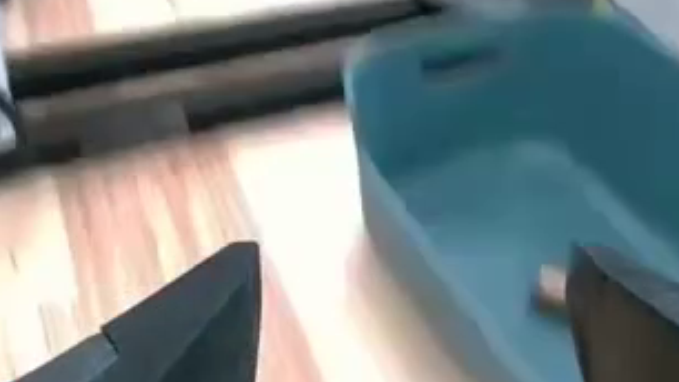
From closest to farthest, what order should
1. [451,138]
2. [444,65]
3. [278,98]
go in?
[444,65] → [451,138] → [278,98]

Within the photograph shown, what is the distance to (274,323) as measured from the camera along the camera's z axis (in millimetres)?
284

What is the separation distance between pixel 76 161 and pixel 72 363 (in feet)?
0.952

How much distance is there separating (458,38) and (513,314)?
0.118 meters

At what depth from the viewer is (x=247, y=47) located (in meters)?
0.391

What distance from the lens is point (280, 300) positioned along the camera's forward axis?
29.2 cm

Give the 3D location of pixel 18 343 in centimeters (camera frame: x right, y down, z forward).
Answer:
(-12.0, 5.6, 27.1)

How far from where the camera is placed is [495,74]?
32.9 centimetres

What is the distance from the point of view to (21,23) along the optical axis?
1.387 ft

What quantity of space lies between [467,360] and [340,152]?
13.3 centimetres

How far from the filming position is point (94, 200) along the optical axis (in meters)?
0.324

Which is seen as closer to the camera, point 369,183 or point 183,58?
point 369,183

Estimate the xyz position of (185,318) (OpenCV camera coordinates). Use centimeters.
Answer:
(-1.7, 1.4, 7.9)

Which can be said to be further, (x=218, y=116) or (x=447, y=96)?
(x=218, y=116)

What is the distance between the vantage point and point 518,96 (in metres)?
0.342

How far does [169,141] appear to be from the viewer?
353 mm

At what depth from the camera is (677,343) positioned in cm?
7.5

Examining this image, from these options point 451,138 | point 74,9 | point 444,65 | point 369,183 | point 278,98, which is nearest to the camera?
point 369,183

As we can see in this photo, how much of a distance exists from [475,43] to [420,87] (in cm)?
3.2

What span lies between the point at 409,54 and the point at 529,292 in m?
0.111

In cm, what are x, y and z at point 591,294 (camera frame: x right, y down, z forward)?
(3.3, 1.4, 9.6)

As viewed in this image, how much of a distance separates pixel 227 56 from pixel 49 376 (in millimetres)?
334

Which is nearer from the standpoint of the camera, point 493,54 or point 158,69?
point 493,54
